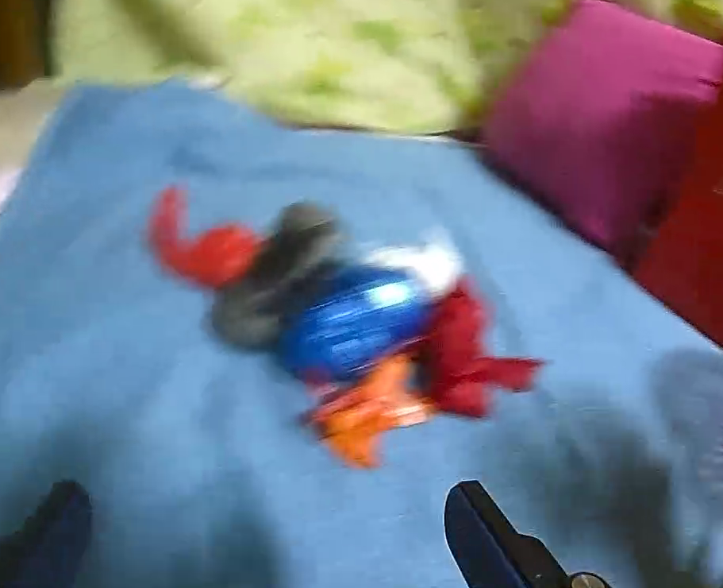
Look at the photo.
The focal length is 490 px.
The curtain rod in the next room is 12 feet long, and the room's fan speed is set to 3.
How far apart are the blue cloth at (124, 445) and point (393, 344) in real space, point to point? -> ~7.2 in.
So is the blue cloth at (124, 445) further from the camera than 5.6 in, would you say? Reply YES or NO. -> YES.
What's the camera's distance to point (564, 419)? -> ~13.0 in.
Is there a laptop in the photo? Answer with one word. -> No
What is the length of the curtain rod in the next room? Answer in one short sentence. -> The curtain rod is 12 feet long.
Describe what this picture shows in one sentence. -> A blurry view of a small pile of colourful items, including a shiny blue one, lying on a blue cloth with cushions nearby and two dark gripper fingers at the bottom edge.
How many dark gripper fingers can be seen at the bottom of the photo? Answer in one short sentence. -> There are two gripper fingers.
